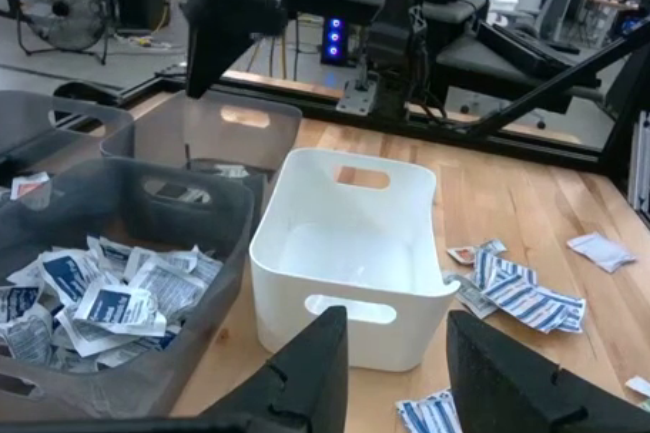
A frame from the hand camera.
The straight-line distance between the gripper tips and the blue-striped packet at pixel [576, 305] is 30.5 centimetres.
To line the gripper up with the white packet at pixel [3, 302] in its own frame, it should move 21.6 centimetres to the left and 6.4 centimetres down.
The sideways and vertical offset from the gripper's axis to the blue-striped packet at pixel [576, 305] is 16.1 centimetres to the right and 11.3 centimetres down.
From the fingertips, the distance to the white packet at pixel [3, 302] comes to 26.6 centimetres.
